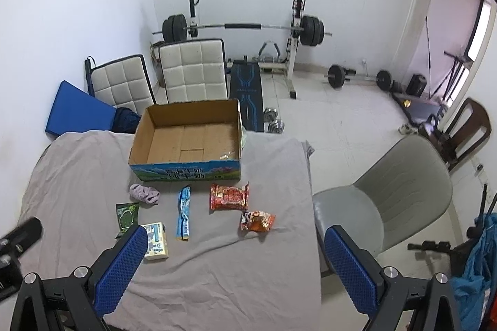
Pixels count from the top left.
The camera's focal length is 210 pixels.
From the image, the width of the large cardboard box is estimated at 357 millimeters.
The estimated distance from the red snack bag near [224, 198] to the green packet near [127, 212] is 290 millimeters.
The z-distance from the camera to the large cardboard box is 724 millimeters.
